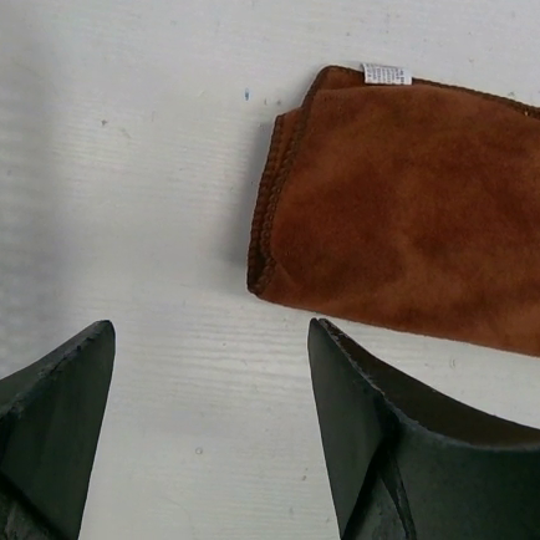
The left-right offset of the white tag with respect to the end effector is 0.084 m right.
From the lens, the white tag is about 0.264 m away.
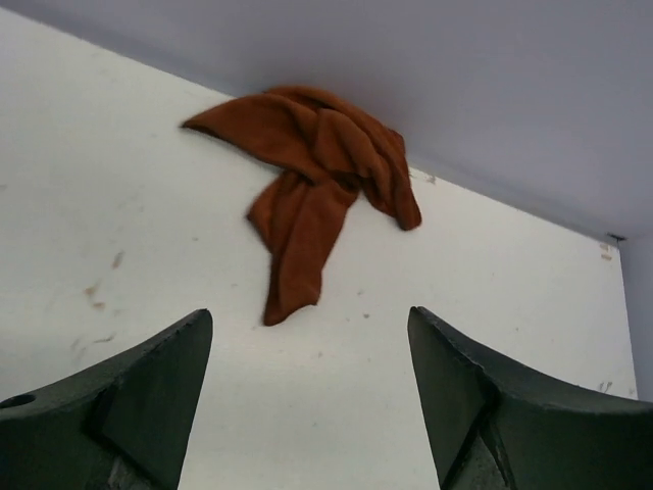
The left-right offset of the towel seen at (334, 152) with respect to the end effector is 0.011 m right.
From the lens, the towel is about 0.407 m away.
